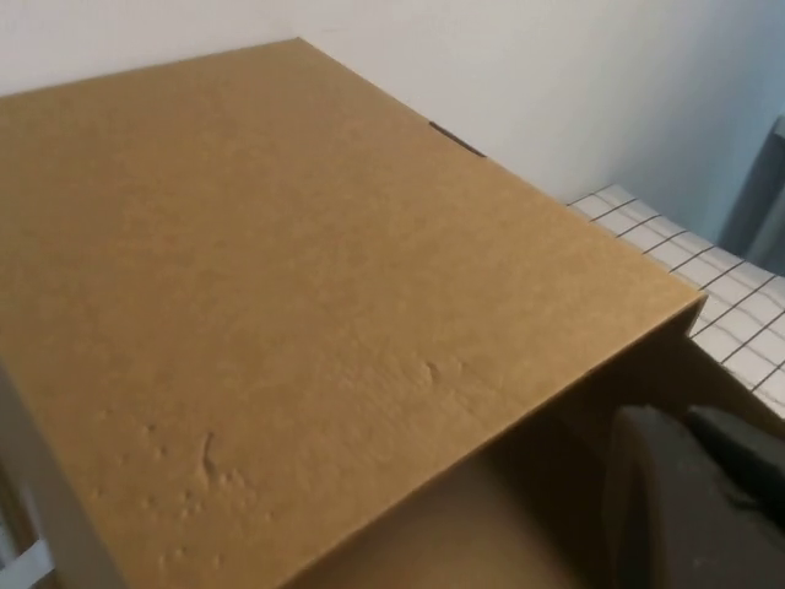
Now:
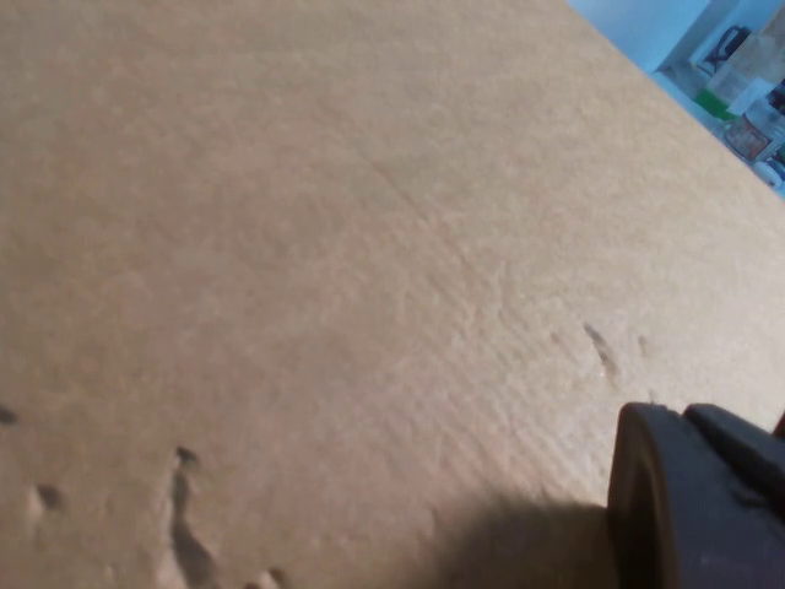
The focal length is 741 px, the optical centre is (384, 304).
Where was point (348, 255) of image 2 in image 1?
[296, 350]
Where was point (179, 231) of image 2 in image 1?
[221, 354]
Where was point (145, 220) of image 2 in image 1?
[207, 352]
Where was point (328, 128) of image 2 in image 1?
[298, 294]
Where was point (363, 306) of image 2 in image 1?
[299, 370]
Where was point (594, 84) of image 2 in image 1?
[491, 220]
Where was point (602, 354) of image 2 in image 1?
[432, 374]
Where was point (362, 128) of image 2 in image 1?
[317, 289]
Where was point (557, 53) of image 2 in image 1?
[468, 208]
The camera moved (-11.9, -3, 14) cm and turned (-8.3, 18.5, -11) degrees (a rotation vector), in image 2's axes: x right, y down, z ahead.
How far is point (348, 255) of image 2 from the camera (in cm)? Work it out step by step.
Match in image 1: (296, 350)
Lens distortion: small
Corrected for the turn = (296, 350) rotated by (8.3, -18.5, 11) degrees = (37, 197)
Shift in x = 37 - 348 = -311 px
Pixels from centre = 37 - 384 = -347 px
Depth = (focal length · move right - pixels from centre · move ahead) / shift = (741 · (-11.9) - (-347) · 14) / (-311) = (-8817.9 - (-4858)) / (-311) = -3959.9 / (-311) = 12.7 cm
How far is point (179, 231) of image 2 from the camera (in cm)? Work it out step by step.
Match in image 1: (221, 354)
Lens distortion: small
Corrected for the turn = (221, 354) rotated by (8.3, -18.5, 11) degrees = (-57, 184)
Shift in x = -57 - 179 = -236 px
Pixels from centre = -57 - 384 = -441 px
Depth = (focal length · move right - pixels from centre · move ahead) / shift = (741 · (-11.9) - (-441) · 14) / (-236) = (-8817.9 - (-6174)) / (-236) = -2643.9 / (-236) = 11.2 cm
